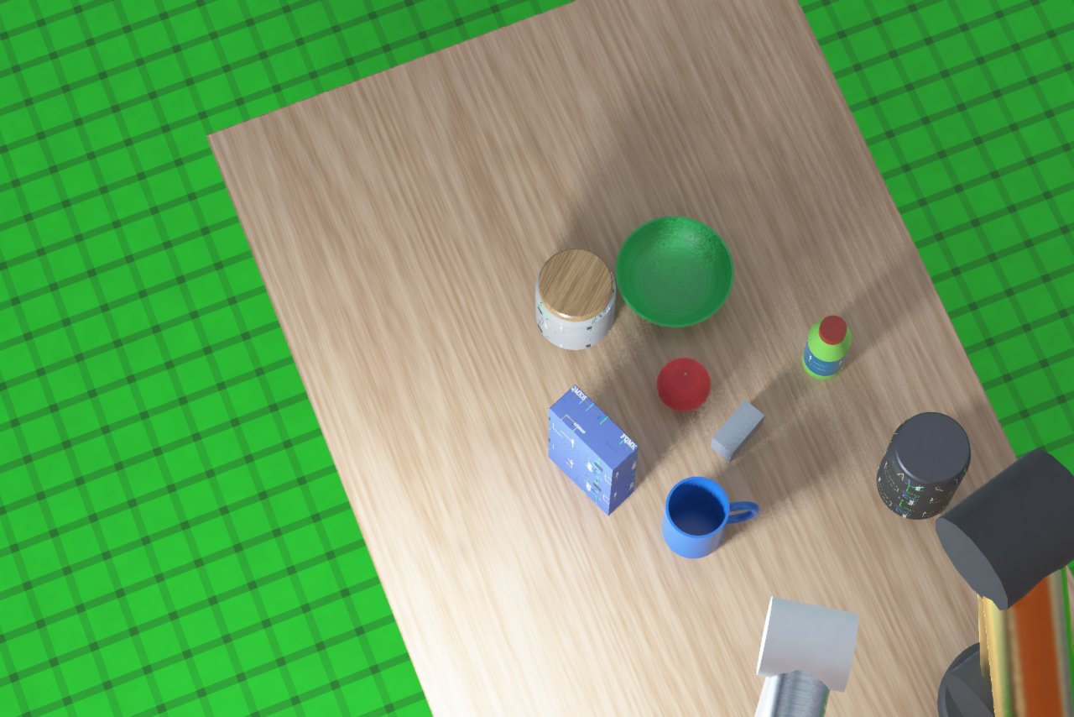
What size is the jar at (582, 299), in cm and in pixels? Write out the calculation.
Real span: about 8.7 cm
Edges: (535, 299), (614, 299)
Span in the image = 614 - 535 = 79 px
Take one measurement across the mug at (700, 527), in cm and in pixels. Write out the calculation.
Real span: about 8.8 cm
Edges: (685, 557), (721, 488)
Span in the image = sqrt((721 - 685)^2 + (557 - 488)^2) = 78 px
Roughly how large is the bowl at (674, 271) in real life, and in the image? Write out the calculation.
Real span: about 13.5 cm
Edges: (615, 271), (733, 271)
Span in the image = 733 - 615 = 118 px
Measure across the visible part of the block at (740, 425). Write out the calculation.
Real span: about 6.5 cm
Edges: (718, 452), (756, 408)
Span in the image = sqrt((756 - 718)^2 + (452 - 408)^2) = 58 px
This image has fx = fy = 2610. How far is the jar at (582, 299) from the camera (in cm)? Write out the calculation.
Depth = focal length * real span / span in the image = 2610 * 8.7 / 79 = 287.4 cm
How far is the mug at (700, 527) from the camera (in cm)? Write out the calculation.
Depth = focal length * real span / span in the image = 2610 * 8.8 / 78 = 294.5 cm
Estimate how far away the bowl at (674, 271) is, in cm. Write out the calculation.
Depth = focal length * real span / span in the image = 2610 * 13.5 / 118 = 298.6 cm
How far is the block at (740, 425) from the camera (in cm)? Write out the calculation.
Depth = focal length * real span / span in the image = 2610 * 6.5 / 58 = 292.5 cm
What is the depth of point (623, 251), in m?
2.97
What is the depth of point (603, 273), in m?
2.88
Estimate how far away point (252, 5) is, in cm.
392.2
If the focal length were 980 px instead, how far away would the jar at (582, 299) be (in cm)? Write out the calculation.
Depth = focal length * real span / span in the image = 980 * 8.7 / 79 = 107.9 cm
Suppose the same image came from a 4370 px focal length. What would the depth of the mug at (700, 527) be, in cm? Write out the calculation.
Depth = focal length * real span / span in the image = 4370 * 8.8 / 78 = 493.0 cm
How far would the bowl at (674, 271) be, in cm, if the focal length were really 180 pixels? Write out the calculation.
Depth = focal length * real span / span in the image = 180 * 13.5 / 118 = 20.6 cm
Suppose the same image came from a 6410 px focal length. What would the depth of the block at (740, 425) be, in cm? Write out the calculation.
Depth = focal length * real span / span in the image = 6410 * 6.5 / 58 = 718.4 cm
